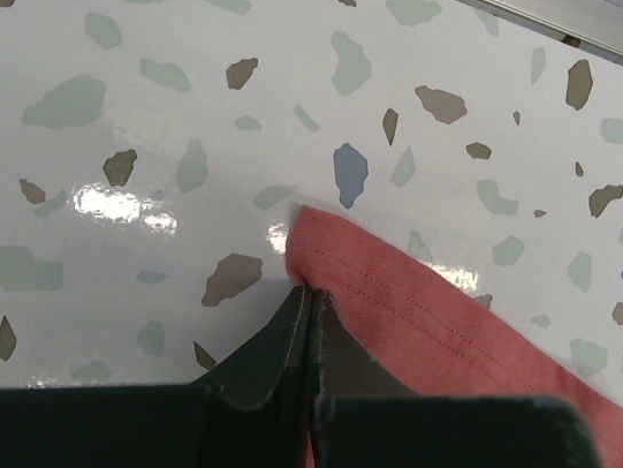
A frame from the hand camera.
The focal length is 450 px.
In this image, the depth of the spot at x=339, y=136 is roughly 15.4 cm.
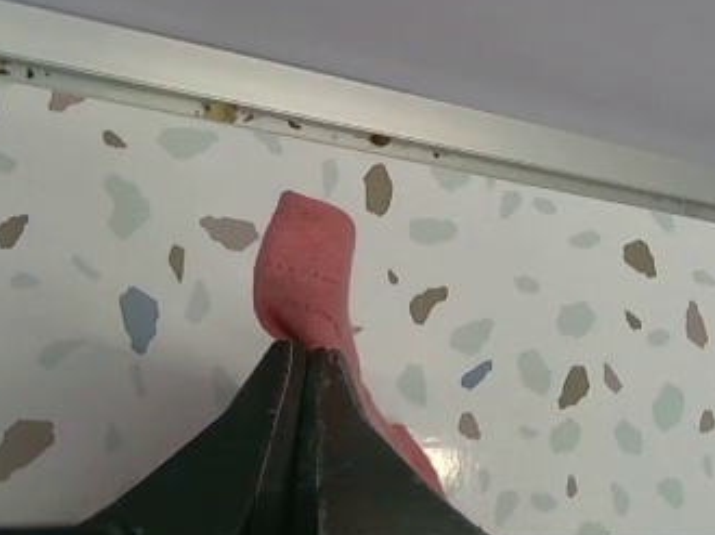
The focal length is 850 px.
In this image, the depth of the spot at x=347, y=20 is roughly 30.0 cm.
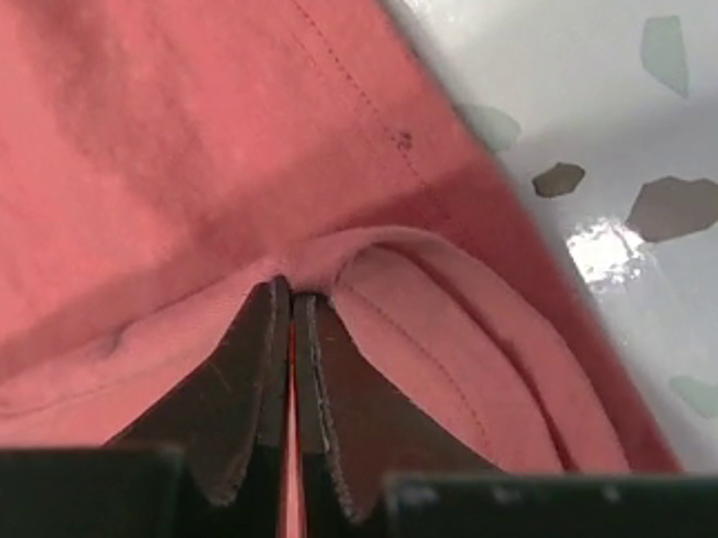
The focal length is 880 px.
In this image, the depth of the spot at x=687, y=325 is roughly 17.0 cm.
